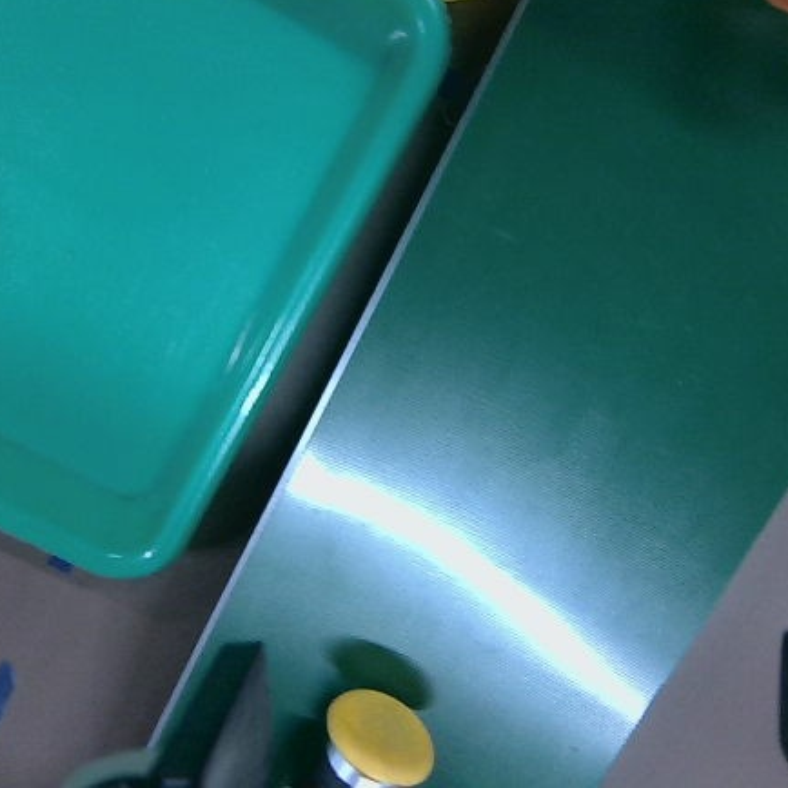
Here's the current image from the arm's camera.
Input: How far off are the gripper fingertips from the yellow button @ (382, 738)? Measure in cm. Answer in a sentence.
Output: The gap between the jaw tips and the yellow button @ (382, 738) is about 13.2 cm.
